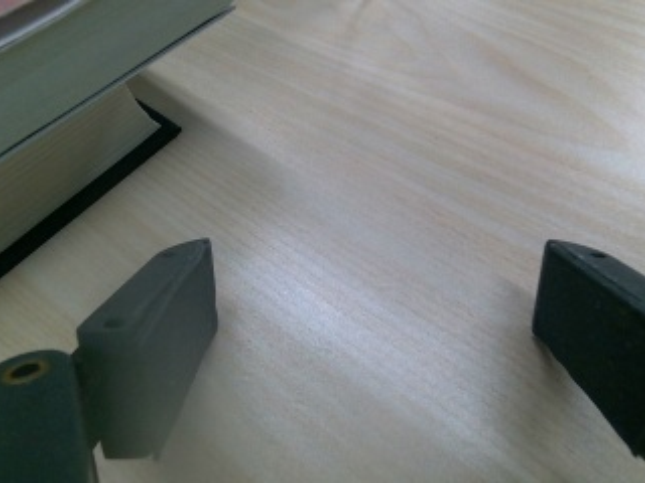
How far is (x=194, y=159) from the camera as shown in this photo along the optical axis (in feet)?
0.43

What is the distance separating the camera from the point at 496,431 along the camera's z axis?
9.2cm

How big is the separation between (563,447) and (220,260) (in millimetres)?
89

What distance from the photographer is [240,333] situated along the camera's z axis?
0.10 m

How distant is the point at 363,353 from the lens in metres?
0.10

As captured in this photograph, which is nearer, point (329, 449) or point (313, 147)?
point (329, 449)

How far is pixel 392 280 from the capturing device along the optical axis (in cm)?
11.0

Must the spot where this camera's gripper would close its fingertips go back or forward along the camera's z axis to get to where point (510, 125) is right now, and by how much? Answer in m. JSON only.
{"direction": "forward", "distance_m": 0.021}

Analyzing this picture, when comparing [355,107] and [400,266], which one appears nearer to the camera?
[400,266]

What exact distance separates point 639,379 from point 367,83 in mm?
113

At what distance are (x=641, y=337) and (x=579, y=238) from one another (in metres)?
0.06

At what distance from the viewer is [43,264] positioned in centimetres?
11.5

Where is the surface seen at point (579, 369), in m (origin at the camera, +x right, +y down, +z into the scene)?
(0.046, 0.023, 0.077)

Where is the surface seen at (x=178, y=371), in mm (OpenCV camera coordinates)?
(-24, 22, 73)

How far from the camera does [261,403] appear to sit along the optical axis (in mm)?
96

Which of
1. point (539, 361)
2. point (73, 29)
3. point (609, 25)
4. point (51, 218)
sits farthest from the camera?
point (609, 25)

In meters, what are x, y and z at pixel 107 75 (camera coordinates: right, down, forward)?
(-0.043, -0.034, 0.089)

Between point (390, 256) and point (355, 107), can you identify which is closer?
point (390, 256)

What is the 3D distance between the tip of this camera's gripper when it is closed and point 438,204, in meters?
0.03

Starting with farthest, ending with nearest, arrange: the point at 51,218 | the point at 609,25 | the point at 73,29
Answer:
the point at 609,25 > the point at 51,218 > the point at 73,29

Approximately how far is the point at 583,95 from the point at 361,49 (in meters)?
0.07

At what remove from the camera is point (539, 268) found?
11.0 cm

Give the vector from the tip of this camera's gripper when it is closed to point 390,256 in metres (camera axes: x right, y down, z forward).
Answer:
(0.005, -0.002, 0.001)

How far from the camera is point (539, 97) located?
0.14m

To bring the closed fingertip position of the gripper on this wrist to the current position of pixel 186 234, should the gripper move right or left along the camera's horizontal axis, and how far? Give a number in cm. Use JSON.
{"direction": "left", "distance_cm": 4.9}

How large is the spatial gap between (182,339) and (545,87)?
0.444ft
